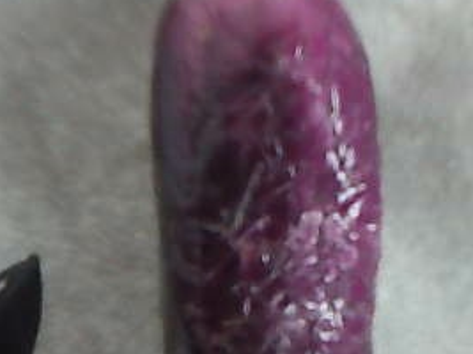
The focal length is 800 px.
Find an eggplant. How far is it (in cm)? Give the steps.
Position in the image: (268, 259)
Edge pixels: (162, 252), (380, 243)
Span in the image = √((380 - 162)² + (252 - 243)²) = 218 px
Physical span ≈ 4.1 cm
Distance from the camera = focal length × physical span / span in the image = 800 × 4.1 / 218 = 15.0 cm
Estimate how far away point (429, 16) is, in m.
0.179
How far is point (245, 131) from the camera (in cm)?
14.1
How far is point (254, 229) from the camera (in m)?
0.140
